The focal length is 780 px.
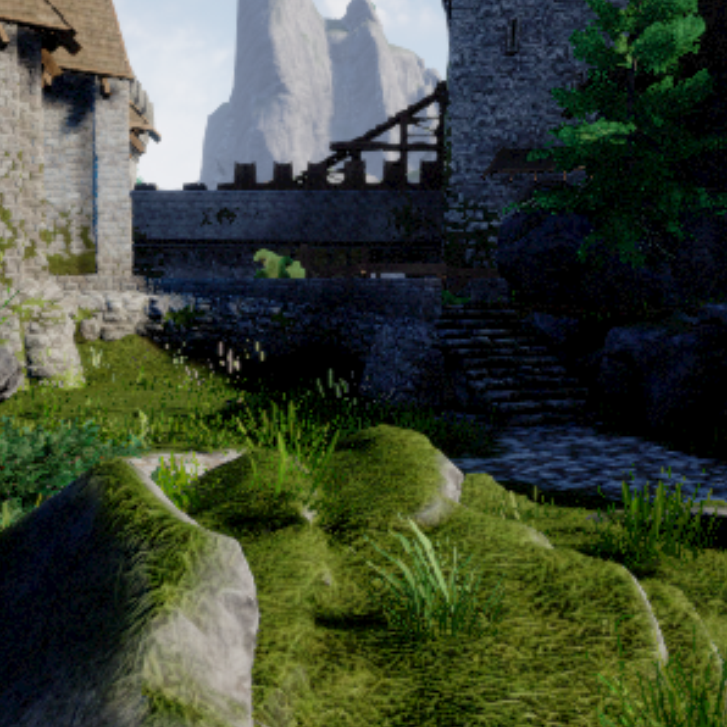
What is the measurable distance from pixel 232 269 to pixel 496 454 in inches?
1299

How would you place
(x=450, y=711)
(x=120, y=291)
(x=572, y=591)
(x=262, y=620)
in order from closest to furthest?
(x=450, y=711) < (x=262, y=620) < (x=572, y=591) < (x=120, y=291)

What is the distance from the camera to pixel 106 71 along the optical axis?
66.8ft

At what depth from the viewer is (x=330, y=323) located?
18619 mm

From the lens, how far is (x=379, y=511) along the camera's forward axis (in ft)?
17.7

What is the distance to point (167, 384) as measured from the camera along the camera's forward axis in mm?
18215

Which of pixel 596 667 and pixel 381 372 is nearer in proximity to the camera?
pixel 596 667

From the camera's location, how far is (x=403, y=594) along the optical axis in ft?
13.6

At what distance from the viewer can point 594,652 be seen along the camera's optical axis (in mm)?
3878

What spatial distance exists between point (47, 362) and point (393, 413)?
8367 millimetres

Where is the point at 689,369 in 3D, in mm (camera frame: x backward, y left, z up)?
(-13848, -5442, -149)

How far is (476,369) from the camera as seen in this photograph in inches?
599

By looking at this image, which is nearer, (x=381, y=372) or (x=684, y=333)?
(x=684, y=333)

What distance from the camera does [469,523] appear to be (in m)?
5.24

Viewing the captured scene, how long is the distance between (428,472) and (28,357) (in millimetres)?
13540

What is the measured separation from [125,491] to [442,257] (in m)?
37.2

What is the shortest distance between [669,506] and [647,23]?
16.5 m

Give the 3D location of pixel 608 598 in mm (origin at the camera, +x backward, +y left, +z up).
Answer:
(-4305, -1302, -1283)

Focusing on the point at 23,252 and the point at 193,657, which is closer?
the point at 193,657

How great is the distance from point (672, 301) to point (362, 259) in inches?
786

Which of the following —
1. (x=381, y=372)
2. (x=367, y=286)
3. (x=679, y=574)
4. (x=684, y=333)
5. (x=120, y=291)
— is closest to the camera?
(x=679, y=574)

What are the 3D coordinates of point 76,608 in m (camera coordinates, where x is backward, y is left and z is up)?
(-2.90, 1.12, -0.96)

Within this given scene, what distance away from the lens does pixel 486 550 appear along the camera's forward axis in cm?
489
